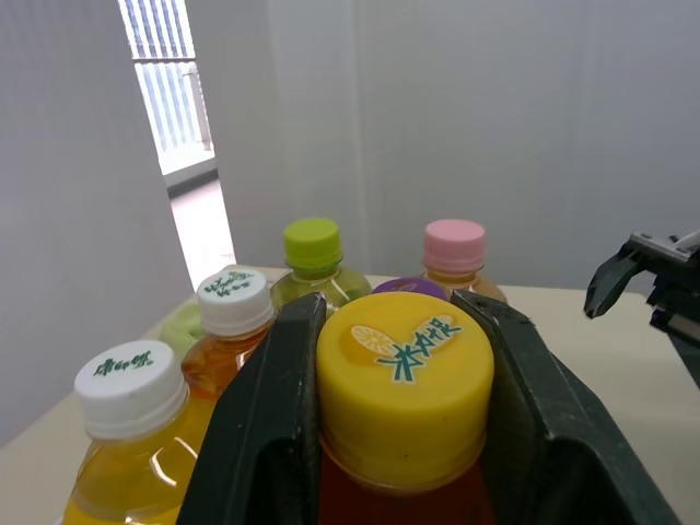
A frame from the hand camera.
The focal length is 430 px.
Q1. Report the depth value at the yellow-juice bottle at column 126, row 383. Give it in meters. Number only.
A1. 0.127

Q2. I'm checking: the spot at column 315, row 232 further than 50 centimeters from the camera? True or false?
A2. false

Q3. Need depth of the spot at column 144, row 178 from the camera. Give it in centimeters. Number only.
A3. 84.2

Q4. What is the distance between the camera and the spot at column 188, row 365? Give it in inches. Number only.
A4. 7.0

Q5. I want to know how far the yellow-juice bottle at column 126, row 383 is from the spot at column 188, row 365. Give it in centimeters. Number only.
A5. 5.2

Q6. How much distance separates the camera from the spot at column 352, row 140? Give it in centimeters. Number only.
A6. 87.2

